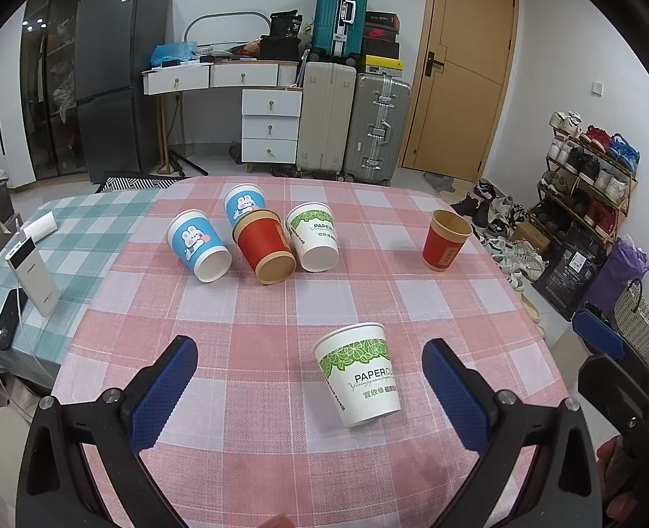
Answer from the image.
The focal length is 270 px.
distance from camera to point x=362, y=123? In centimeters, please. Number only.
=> 151.3
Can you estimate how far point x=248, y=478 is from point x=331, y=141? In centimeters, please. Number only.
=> 171.4
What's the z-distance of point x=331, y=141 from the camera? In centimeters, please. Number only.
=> 158.9
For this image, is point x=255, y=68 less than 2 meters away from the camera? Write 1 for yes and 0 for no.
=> 1
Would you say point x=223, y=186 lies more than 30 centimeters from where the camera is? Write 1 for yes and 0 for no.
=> 1
